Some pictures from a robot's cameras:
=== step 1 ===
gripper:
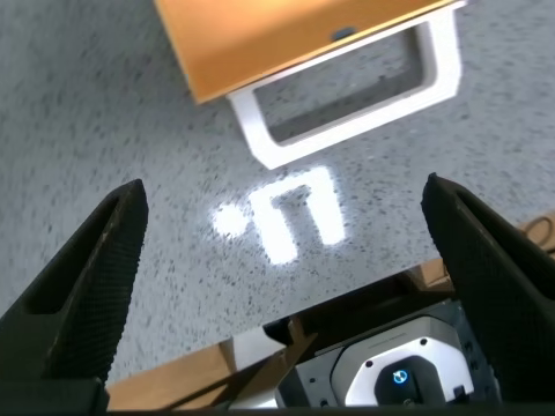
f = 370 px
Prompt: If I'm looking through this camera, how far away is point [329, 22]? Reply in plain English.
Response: About 23.8 centimetres.

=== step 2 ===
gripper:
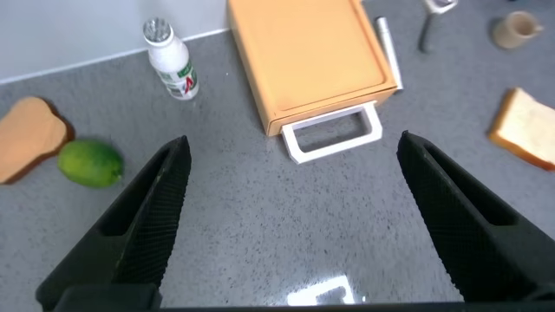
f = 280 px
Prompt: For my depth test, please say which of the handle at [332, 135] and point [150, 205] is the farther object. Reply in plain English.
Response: It would be the handle at [332, 135].

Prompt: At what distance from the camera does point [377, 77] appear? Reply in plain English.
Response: Roughly 40.5 centimetres.

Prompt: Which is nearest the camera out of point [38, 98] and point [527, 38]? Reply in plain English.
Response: Point [38, 98], I think.

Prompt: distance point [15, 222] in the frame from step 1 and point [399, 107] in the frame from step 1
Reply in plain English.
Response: Approximately 27.6 centimetres.

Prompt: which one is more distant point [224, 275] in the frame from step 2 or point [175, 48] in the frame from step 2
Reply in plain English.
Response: That would be point [224, 275] in the frame from step 2.

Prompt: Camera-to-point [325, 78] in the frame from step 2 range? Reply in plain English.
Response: Estimated at 39.8 centimetres.

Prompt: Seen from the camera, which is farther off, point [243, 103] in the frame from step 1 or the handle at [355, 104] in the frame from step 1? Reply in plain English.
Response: The handle at [355, 104] in the frame from step 1 sits farther back.

